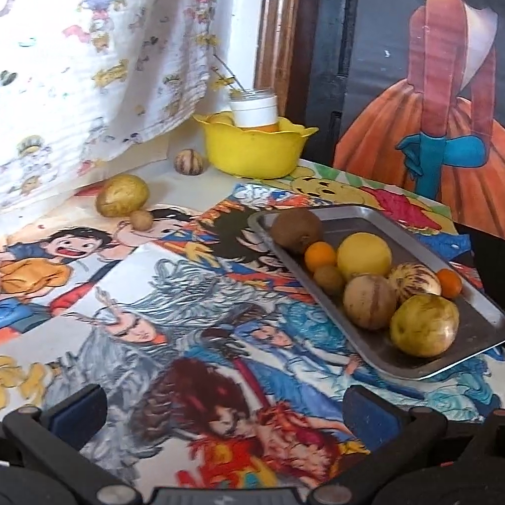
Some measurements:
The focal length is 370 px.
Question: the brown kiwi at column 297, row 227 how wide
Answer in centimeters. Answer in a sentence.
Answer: The true width of the brown kiwi at column 297, row 227 is 5.2 cm.

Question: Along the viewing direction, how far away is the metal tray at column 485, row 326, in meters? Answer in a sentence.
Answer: The metal tray at column 485, row 326 has a depth from the camera of 0.306 m.

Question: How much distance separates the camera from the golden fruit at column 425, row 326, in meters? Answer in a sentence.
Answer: Looking through the camera, the golden fruit at column 425, row 326 is about 0.248 m away.

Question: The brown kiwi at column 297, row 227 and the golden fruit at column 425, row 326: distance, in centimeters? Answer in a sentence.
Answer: The golden fruit at column 425, row 326 lies at a distance from the brown kiwi at column 297, row 227 of about 18.0 cm.

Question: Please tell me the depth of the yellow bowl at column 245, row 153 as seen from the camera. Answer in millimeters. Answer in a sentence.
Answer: The yellow bowl at column 245, row 153 has a depth from the camera of 574 mm.

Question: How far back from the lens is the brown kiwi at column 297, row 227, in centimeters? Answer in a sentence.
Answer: Measured from the camera, the brown kiwi at column 297, row 227 is 38.2 cm away.

